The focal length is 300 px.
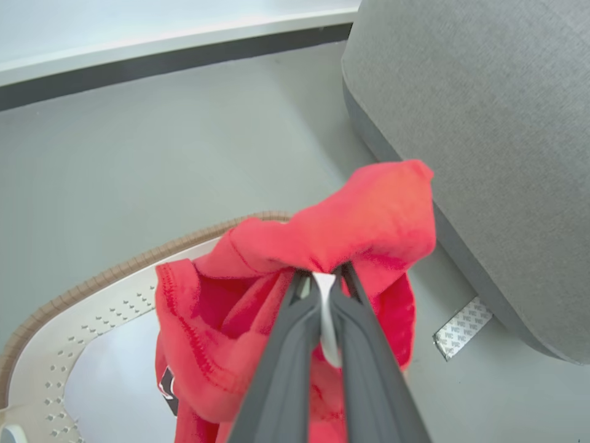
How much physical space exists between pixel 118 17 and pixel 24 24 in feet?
0.362

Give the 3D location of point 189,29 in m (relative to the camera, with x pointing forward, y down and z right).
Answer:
(0.481, -0.309, -0.170)

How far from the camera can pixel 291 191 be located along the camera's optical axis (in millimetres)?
466

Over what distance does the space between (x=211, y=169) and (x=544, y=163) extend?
16.15 inches

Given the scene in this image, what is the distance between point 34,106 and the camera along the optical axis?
448mm

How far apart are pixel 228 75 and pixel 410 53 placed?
1.107ft

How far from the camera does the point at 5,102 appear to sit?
0.425 metres

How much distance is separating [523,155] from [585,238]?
0.095 metres

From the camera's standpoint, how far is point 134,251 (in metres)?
0.391

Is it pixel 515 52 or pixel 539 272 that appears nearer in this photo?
pixel 515 52

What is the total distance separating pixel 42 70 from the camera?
41.4 cm

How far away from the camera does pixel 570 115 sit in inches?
9.13

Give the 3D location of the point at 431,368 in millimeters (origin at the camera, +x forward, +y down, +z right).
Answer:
(400, 202, 185)

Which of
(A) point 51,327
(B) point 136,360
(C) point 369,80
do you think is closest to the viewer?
(A) point 51,327

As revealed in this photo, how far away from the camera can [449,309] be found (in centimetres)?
43.7

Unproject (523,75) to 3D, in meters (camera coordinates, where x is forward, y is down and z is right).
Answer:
(0.249, -0.132, 0.207)

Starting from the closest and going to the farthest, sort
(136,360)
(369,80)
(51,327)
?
(51,327)
(136,360)
(369,80)

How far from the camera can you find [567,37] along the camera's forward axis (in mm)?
226

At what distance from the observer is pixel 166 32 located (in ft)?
1.530

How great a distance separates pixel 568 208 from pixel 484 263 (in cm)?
13.5

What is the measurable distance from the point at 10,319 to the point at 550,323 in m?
0.608

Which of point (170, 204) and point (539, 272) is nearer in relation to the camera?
point (539, 272)
